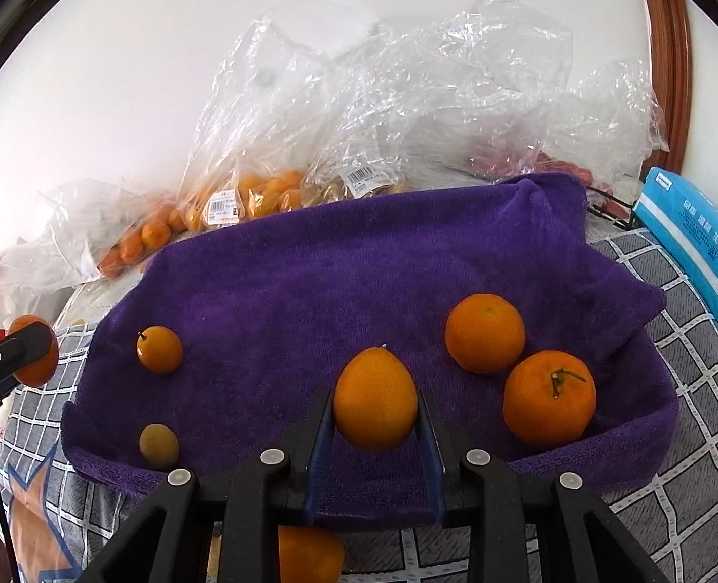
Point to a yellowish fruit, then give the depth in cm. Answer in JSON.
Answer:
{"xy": [158, 445], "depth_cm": 12.0}

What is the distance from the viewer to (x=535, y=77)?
0.167 metres

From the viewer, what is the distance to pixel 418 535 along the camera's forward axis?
97 millimetres

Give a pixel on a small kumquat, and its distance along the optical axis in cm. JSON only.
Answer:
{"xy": [159, 349], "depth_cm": 16.5}

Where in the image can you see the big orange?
(40,375)

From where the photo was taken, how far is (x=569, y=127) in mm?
263

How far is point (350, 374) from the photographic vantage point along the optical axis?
11.2cm

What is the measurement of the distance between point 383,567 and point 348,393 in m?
0.077

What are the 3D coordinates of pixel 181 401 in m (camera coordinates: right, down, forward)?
(-0.111, 0.065, 0.162)

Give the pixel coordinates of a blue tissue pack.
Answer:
(699, 248)

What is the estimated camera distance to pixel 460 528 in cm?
9.5

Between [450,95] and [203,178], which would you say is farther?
[203,178]

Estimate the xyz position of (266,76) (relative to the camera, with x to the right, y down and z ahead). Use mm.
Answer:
(-97, -223, 256)

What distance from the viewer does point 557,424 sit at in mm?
91

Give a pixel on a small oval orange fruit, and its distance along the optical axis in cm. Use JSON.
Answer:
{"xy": [376, 398], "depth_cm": 10.0}

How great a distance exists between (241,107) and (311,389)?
0.970 feet

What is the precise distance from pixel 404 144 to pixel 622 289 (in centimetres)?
20.4

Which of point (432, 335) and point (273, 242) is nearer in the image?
point (432, 335)

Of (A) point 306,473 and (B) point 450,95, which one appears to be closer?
(A) point 306,473

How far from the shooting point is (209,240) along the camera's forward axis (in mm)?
243

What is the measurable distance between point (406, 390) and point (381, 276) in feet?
0.376

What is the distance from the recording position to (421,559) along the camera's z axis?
8.9cm
